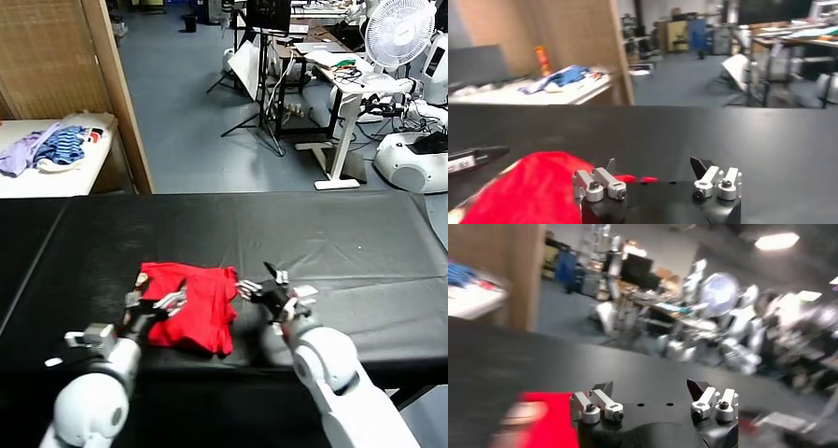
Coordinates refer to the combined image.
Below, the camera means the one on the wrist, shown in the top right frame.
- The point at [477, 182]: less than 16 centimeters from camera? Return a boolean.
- false
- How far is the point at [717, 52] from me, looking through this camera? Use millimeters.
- 5717 millimeters
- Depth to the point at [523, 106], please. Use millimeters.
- 813 millimeters
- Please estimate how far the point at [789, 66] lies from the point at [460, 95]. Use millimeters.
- 3574 millimeters
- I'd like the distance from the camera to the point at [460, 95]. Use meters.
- 1.222 meters
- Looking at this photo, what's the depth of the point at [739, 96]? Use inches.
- 105.3 inches
